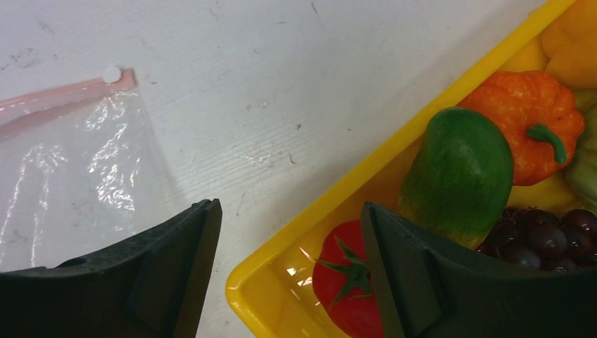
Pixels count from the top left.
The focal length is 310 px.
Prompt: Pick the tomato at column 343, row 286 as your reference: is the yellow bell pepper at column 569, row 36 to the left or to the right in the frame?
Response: Right

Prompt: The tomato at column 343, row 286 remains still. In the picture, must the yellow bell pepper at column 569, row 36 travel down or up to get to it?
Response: Down

